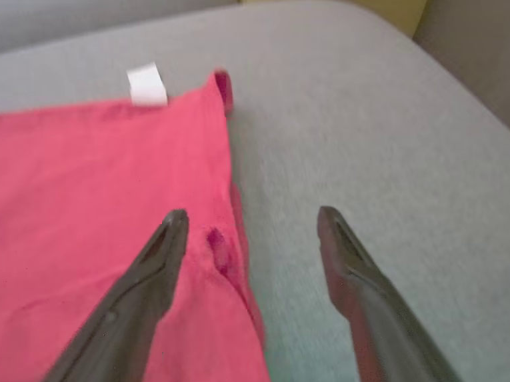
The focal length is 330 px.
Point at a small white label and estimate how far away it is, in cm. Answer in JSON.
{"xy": [148, 91], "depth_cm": 26.2}
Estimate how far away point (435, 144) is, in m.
0.237
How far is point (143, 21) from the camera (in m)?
0.491
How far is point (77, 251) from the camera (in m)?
0.180
